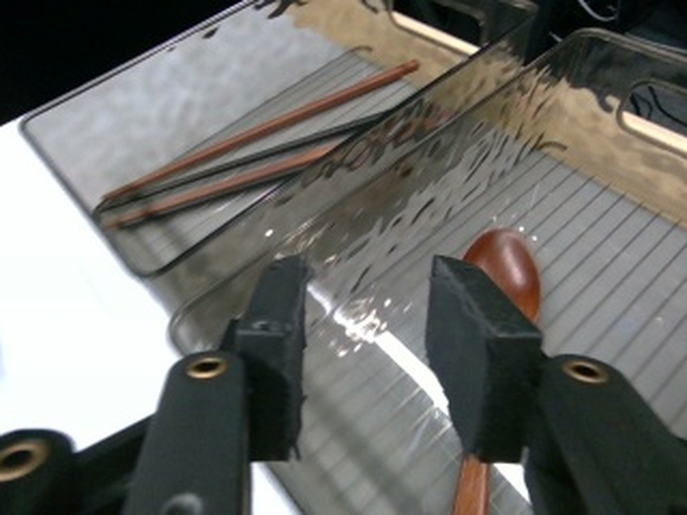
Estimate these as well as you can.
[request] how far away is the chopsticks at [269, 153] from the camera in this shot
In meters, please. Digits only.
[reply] 0.319
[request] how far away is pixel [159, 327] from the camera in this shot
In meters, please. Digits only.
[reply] 0.253
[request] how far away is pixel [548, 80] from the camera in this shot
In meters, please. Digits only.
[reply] 0.262
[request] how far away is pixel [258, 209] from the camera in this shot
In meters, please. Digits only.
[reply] 0.196
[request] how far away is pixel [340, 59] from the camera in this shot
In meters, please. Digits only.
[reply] 0.381
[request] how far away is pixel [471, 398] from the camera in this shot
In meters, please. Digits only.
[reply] 0.081
